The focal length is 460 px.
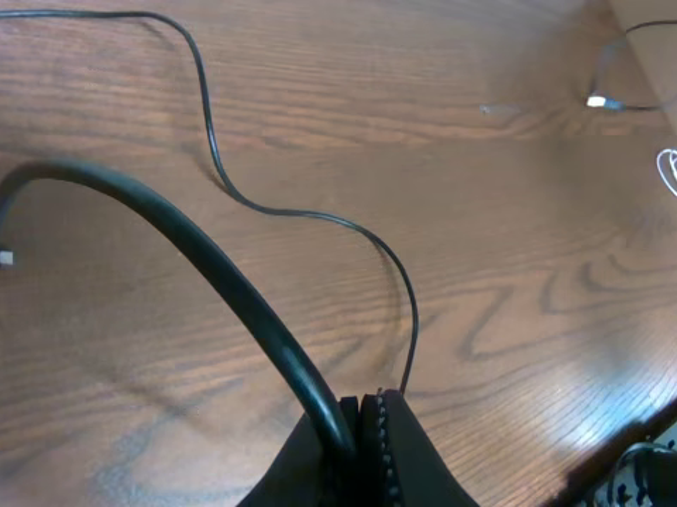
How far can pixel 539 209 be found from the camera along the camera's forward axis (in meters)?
0.563

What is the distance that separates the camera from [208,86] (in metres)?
0.399

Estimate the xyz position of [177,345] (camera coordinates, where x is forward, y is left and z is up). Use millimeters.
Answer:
(319, 110, -63)

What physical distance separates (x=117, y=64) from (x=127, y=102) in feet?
0.115

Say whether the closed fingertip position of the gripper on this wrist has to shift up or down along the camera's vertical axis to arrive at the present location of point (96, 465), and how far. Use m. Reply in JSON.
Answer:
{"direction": "down", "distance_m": 0.092}

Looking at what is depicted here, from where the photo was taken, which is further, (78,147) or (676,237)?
(676,237)

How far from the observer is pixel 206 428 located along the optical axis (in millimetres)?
310

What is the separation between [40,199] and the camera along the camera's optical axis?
310mm

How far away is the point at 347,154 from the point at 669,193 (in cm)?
63.7

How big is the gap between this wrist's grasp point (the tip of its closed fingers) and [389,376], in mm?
302

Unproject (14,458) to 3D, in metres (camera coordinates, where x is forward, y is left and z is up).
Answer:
(0.261, 0.180, -0.114)

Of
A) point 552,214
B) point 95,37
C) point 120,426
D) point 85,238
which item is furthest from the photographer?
point 552,214

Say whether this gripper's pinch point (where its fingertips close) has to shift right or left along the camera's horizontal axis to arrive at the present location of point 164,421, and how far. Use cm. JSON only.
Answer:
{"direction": "left", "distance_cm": 11.6}

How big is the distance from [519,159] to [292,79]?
0.311m

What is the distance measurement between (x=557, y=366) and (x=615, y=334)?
12.8 cm

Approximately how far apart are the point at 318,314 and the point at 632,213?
560 mm

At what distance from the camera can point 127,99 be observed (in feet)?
1.187

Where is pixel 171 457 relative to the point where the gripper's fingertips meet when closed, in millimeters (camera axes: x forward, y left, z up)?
(200, 110, -96)

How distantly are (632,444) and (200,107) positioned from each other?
1.881 ft

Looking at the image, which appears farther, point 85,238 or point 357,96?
point 357,96

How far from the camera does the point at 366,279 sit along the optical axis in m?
0.409

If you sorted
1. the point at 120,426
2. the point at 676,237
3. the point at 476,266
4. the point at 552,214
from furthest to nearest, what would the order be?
the point at 676,237
the point at 552,214
the point at 476,266
the point at 120,426

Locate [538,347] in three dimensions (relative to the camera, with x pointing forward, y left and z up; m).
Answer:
(0.481, -0.214, -0.101)

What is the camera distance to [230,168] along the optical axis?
15.08 inches

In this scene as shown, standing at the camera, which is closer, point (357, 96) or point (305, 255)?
point (305, 255)

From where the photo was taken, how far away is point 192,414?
0.309 metres

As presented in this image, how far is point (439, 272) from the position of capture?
1.479 ft
